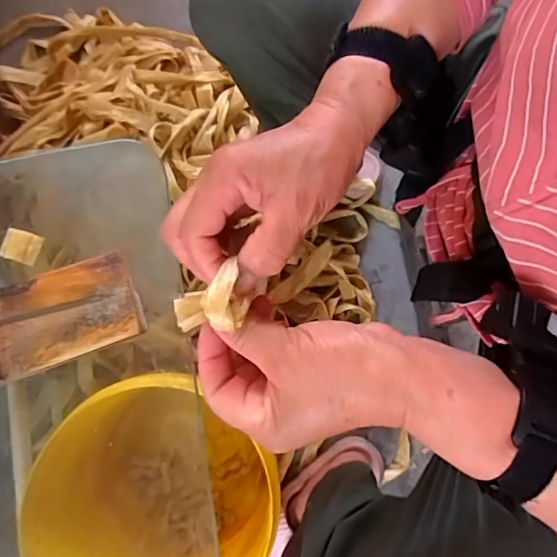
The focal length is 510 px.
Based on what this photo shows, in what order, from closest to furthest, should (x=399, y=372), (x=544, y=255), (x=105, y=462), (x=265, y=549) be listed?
(x=399, y=372)
(x=544, y=255)
(x=265, y=549)
(x=105, y=462)

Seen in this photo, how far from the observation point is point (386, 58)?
0.28 m

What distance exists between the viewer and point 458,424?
256mm

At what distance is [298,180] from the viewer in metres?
0.26

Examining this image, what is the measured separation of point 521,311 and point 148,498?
62.4 cm

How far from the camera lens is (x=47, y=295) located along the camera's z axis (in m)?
0.37

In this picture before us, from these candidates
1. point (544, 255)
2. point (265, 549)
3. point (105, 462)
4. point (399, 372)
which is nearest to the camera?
point (399, 372)

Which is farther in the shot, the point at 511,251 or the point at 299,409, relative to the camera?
the point at 511,251

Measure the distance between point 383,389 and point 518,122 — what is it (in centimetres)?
15.8

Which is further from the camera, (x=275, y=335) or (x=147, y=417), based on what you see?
(x=147, y=417)

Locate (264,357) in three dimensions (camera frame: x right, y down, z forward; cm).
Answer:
(-0.7, 3.9, 26.9)

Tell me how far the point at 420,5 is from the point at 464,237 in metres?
0.17

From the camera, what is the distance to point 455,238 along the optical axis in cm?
38.2

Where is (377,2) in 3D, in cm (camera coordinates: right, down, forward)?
(6.0, -16.8, 29.0)

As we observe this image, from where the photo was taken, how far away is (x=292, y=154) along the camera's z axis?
0.26 meters

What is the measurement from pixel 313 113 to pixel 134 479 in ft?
2.08

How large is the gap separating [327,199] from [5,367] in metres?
0.24

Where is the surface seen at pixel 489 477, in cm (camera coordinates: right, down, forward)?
(10.7, 9.9, 26.5)

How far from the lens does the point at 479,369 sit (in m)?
0.28

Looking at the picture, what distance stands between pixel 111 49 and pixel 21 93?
0.17 metres

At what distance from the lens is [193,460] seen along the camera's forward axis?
0.79 metres

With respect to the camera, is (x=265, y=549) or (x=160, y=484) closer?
(x=265, y=549)

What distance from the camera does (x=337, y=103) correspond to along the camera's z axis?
0.27m
